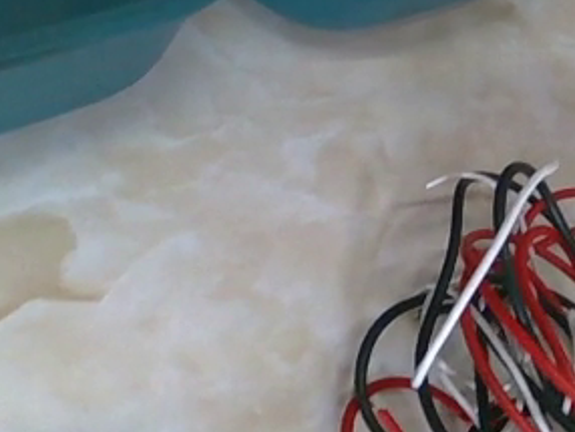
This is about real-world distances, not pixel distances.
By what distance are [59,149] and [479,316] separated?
12.3 cm

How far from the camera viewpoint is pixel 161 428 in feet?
0.666

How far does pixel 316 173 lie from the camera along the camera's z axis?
25.1 cm

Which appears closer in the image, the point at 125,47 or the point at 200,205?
the point at 125,47

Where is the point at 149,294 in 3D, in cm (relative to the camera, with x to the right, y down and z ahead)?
(-3.7, 2.1, 21.5)

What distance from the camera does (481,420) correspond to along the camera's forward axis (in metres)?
0.215

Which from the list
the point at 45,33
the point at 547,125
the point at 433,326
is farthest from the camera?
the point at 547,125

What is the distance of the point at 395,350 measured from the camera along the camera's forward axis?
237 mm

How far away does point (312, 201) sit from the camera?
24.6cm

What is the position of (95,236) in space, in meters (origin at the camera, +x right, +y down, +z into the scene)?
(-0.051, 0.005, 0.215)

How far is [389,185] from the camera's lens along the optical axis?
259mm

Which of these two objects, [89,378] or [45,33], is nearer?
[45,33]

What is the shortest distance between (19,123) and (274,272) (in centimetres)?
8.1

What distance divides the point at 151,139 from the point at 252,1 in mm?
68

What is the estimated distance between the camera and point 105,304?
0.209 m

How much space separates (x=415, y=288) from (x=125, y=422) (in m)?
0.097

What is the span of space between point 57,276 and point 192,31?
92 mm

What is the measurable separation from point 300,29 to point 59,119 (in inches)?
3.60

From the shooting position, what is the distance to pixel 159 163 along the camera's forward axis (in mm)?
231

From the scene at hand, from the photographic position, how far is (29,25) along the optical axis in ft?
0.741

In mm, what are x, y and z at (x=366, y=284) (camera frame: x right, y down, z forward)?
(24, 20, 242)

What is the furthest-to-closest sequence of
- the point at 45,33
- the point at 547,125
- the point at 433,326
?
the point at 547,125 → the point at 433,326 → the point at 45,33

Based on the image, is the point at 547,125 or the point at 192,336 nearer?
the point at 192,336
